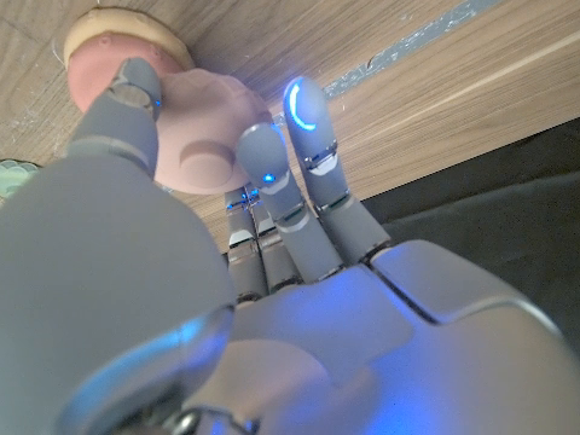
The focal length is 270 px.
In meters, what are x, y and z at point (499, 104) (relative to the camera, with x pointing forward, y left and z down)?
(0.332, -0.246, -0.122)

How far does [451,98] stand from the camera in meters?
0.31

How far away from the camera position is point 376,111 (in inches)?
11.99

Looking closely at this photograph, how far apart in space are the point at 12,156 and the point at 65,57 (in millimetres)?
160

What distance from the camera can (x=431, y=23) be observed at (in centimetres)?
22.8

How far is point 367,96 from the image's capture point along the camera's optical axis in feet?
0.93

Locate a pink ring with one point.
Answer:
[206,138]

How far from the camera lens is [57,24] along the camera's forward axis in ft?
0.58

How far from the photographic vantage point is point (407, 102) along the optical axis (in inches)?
11.81

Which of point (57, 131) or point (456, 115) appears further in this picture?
point (456, 115)

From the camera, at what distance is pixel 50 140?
0.26m

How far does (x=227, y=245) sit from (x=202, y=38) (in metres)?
0.41

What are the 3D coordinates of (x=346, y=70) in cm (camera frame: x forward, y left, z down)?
(25.1, -5.1, -12.3)

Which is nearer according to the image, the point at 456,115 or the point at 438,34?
the point at 438,34

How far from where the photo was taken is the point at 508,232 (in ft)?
1.25

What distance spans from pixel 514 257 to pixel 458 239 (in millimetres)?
64

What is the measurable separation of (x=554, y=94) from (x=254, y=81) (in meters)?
0.36

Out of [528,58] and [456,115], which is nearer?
[528,58]
